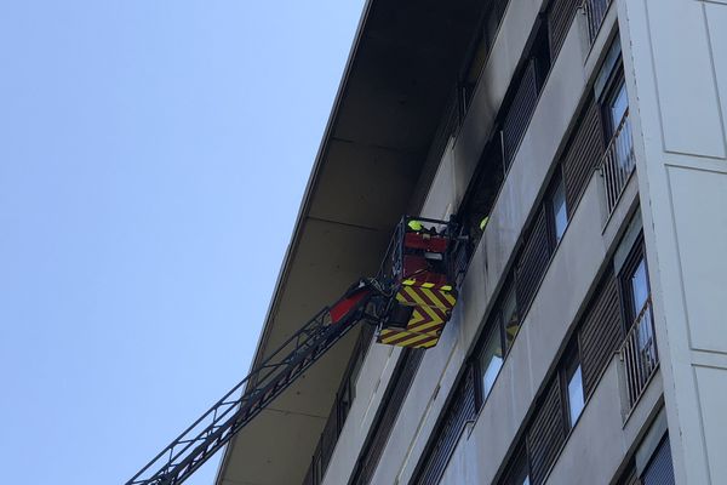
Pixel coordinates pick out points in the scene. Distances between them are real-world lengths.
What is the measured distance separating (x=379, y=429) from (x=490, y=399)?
27.2 feet

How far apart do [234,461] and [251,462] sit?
0.43 meters

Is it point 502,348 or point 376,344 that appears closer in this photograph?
point 502,348

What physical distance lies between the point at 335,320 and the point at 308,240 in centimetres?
263

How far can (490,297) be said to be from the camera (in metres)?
25.6

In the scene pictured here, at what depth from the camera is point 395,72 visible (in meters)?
31.9

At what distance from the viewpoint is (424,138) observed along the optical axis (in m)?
33.1

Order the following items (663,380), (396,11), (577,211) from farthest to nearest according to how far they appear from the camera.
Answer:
(396,11), (577,211), (663,380)

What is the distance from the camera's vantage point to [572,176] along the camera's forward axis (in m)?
22.7

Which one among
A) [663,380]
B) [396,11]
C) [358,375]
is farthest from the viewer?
[358,375]

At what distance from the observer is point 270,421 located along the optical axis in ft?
127

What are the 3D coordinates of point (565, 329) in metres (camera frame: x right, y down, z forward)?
(2.61, 1.12, 21.42)

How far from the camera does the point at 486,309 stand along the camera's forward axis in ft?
84.4

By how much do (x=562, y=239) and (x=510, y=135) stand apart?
473 centimetres

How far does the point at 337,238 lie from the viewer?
34438 mm

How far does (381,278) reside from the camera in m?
31.2

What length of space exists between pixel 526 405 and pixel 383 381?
32.9 ft

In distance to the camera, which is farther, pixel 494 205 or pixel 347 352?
pixel 347 352

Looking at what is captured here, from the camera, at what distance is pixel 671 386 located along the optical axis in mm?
16859

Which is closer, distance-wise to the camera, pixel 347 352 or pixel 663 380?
pixel 663 380

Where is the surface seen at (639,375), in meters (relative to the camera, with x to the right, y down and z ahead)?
(3.12, 1.50, 18.77)

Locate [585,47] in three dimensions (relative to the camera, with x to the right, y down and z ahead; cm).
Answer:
(305, -267, 2270)

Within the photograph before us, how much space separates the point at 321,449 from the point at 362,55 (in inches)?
457
